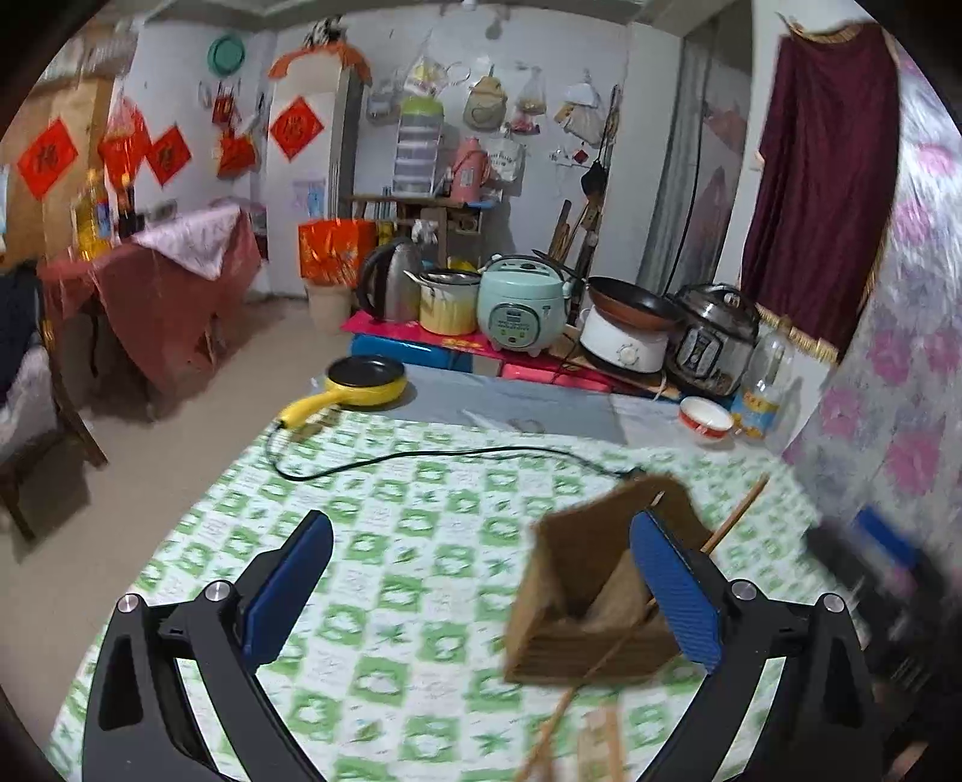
At a 300 mm opening, is the rice cooker at [522, 297] narrow enough for the gripper fingers?
1: Yes
2: No
1: Yes
To get to the chopstick at [750, 498], what vertical direction in the photo does the kettle at [385, 292] need to move in?
1: up
2: down
2: down
So if the rice cooker at [522, 297] were to go to where the chopstick at [750, 498] is, what's that move in the camera's left/right, up/down and forward/back?
1: 112 mm to the left / 309 mm down / 559 mm back
2: 112 mm to the right / 309 mm down / 559 mm back
3: 112 mm to the left / 309 mm up / 559 mm back
4: 112 mm to the right / 309 mm up / 559 mm back
2: 112 mm to the right / 309 mm down / 559 mm back
